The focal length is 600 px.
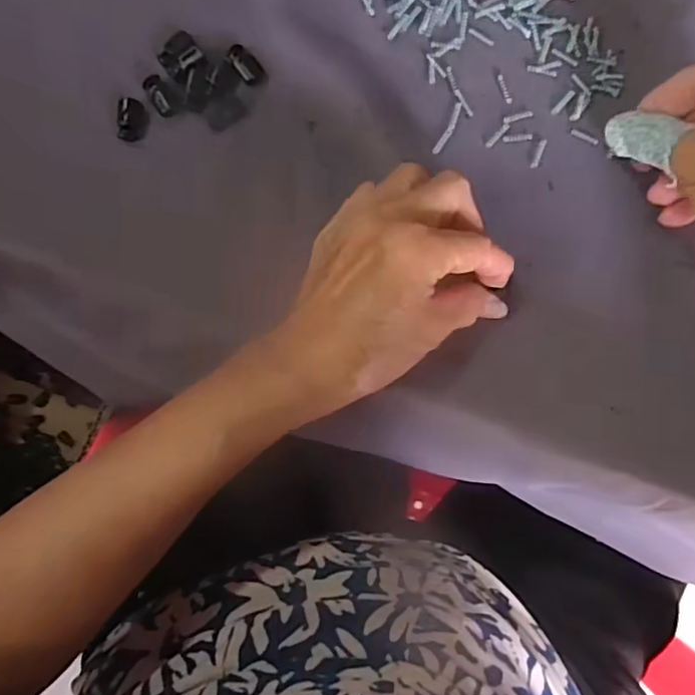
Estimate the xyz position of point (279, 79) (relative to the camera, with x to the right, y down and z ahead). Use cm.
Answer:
(-3.6, -14.3, 31.9)

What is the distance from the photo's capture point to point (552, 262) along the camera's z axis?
329 mm

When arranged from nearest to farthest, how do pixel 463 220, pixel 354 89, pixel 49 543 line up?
pixel 49 543, pixel 463 220, pixel 354 89

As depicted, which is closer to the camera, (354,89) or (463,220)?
(463,220)

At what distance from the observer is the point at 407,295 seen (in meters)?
0.260

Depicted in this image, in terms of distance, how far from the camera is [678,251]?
32.8 centimetres

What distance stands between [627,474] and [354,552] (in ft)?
0.548

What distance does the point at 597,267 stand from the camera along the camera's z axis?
0.328 meters

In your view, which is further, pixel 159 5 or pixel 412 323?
pixel 159 5

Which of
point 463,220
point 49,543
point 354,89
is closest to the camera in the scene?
point 49,543

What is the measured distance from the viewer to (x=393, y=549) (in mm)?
385

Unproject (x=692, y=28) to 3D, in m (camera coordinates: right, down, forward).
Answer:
(0.198, -0.183, 0.345)

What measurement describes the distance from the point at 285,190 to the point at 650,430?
24.1 centimetres

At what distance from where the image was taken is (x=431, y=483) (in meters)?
0.536

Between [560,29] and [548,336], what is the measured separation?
171mm

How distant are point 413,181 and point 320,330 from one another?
9.0cm

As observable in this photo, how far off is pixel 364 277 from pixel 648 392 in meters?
0.184

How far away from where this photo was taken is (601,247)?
32.8 centimetres

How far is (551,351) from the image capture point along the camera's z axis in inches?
13.06

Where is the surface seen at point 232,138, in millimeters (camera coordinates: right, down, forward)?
(-61, -111, 318)

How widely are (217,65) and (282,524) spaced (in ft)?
1.097

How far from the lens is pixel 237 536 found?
0.466 m

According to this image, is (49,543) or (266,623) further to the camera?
(266,623)
